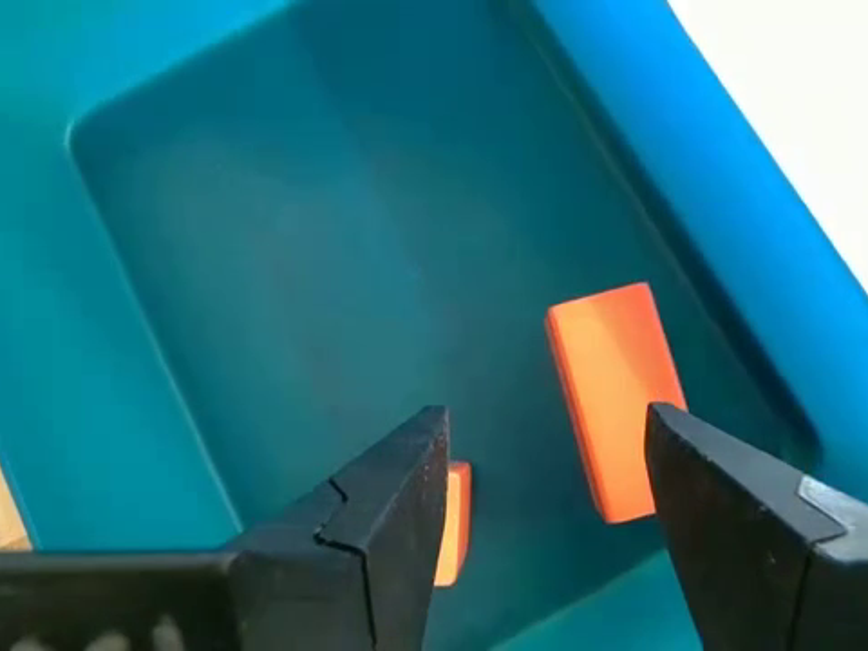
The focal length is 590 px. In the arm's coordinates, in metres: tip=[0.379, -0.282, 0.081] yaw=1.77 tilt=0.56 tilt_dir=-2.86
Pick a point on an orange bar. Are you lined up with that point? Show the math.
Orange bar: at (610, 393)
Where the gripper would land: (540, 436)
Gap right in the image: about 0.017 m
Gap up in the image: about 0.011 m
Image right, in the arm's axes = (cos(yaw), sin(yaw)) = (cos(1.77), sin(1.77)) = (-0.198, 0.980)
Image up, in the arm's axes = (-sin(yaw), cos(yaw)) = (-0.980, -0.198)
Move = gap right * image right + gap up * image up = 0.017 * (-0.198, 0.980) + 0.011 * (-0.980, -0.198) = (-0.014, 0.014) m
New position = tip + move = (0.379, -0.282) + (-0.014, 0.014) = (0.365, -0.268) m
Distance to move = sqrt((-0.014)^2 + 0.014^2) = 0.01980 m
Lined up (within 0.02 m)? 0.01980 < 0.02, so yes
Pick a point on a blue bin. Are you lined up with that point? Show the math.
Blue bin: at (234, 273)
Where the gripper would land: (540, 436)
Gap right in the image: about -0.105 m
Gap up in the image: about 0.055 m
Image right, in the arm's axes = (cos(yaw), sin(yaw)) = (cos(1.77), sin(1.77)) = (-0.198, 0.980)
Image up, in the arm's axes = (-sin(yaw), cos(yaw)) = (-0.980, -0.198)
Move = gap right * image right + gap up * image up = -0.105 * (-0.198, 0.980) + 0.055 * (-0.980, -0.198) = (-0.033, -0.114) m
New position = tip + move = (0.379, -0.282) + (-0.033, -0.114) = (0.346, -0.396) m
Distance to move = sqrt((-0.033)^2 + (-0.114)^2) = 0.119 m
Lined up (within 0.02 m)? 0.119 >= 0.02, so no
